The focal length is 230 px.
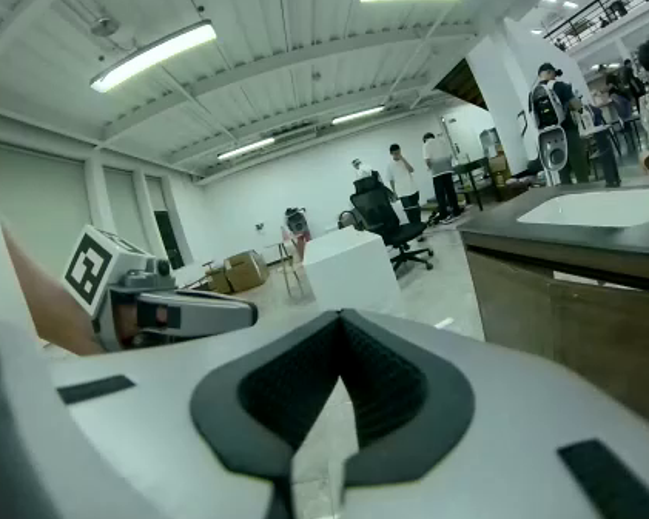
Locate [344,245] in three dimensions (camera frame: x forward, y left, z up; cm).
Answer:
(229.0, -19.4, 13.2)

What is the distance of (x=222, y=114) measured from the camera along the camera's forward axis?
3.103 meters

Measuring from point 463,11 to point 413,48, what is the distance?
96.2cm

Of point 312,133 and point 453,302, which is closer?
point 453,302

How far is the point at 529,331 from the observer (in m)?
0.604

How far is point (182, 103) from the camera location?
2164 mm

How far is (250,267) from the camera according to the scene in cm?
430.1

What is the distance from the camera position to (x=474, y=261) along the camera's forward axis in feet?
2.556

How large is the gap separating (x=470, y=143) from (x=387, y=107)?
85.23 inches

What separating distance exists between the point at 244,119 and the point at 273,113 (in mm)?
549

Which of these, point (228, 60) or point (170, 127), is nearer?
point (228, 60)

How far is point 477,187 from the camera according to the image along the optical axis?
11.682 feet

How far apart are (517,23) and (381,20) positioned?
7.391ft

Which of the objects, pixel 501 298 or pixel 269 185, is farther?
pixel 269 185

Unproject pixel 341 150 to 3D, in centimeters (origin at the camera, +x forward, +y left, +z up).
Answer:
(437.4, -32.7, 220.9)

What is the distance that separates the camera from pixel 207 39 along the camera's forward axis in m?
1.227

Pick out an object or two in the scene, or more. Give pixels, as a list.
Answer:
- cabinet (594,307)

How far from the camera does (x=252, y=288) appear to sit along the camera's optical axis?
4.364 metres
